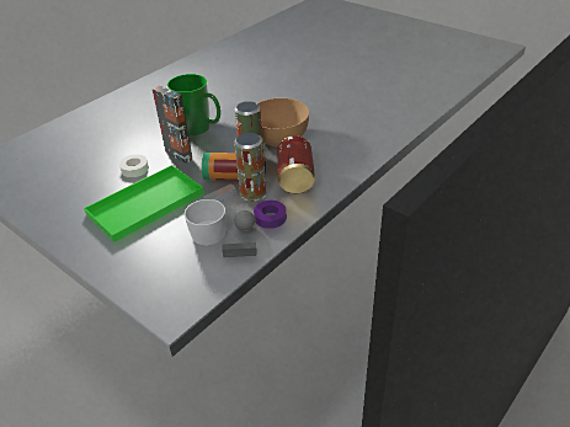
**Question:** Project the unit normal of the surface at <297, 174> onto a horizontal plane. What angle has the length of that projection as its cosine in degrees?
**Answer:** roughly 0 deg

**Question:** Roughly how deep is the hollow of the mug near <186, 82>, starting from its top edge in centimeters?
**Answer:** roughly 11.4 cm

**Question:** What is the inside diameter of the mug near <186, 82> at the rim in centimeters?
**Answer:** roughly 8.5 cm

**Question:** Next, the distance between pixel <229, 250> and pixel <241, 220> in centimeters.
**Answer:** roughly 6.7 cm

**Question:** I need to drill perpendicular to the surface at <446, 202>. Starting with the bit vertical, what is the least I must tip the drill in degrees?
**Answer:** roughly 90 deg

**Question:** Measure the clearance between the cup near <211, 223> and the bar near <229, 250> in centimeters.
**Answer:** roughly 2.6 cm

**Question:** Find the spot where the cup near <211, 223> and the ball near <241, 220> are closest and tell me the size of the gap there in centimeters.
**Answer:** roughly 1.5 cm

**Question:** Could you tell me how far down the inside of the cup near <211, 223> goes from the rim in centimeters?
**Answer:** roughly 4.8 cm

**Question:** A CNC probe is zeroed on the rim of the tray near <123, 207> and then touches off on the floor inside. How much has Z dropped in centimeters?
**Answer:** roughly 1.6 cm

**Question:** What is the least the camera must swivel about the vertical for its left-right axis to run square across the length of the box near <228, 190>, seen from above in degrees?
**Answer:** roughly 55 deg

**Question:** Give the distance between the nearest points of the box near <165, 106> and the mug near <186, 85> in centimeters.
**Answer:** roughly 5.4 cm

